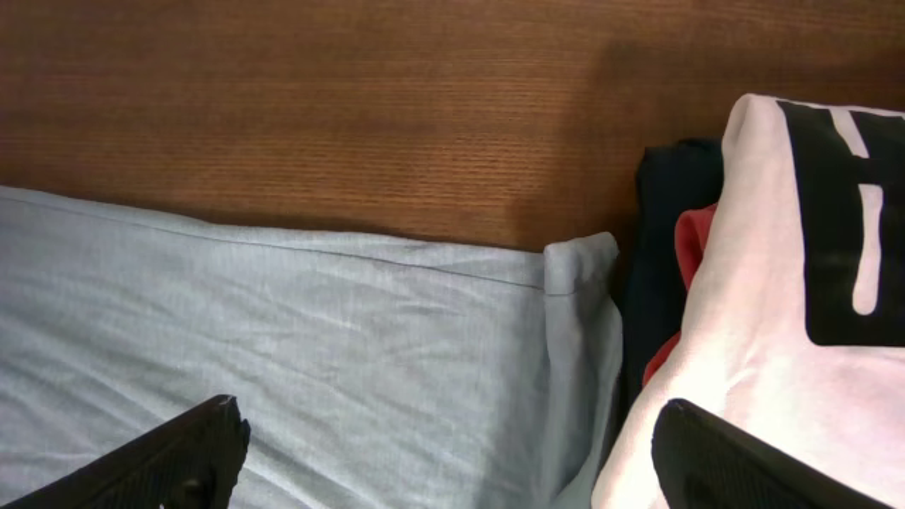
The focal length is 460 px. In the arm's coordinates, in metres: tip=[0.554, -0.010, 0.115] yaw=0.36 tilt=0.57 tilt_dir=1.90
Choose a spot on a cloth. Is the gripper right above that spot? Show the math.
Cloth: at (413, 358)
Going straight down, the gripper lands at: (444, 364)
Gap right in the image ≈ -0.015 m
Gap up in the image ≈ 0.002 m
Image right, in the arm's axes = (cos(yaw), sin(yaw)) = (cos(0.36), sin(0.36)) = (0.936, 0.352)
Image up, in the arm's axes = (-sin(yaw), cos(yaw)) = (-0.352, 0.936)
Move = gap right × image right + gap up × image up = -0.015 × (0.936, 0.352) + 0.002 × (-0.352, 0.936) = (-0.015, -0.003) m
New position = tip + move = (0.554, -0.010) + (-0.015, -0.003) = (0.539, -0.013) m
Length of the move = √((-0.015)² + (-0.003)²) = 0.015 m
Lined up (within 0.02 m)? 0.015 < 0.02, so yes
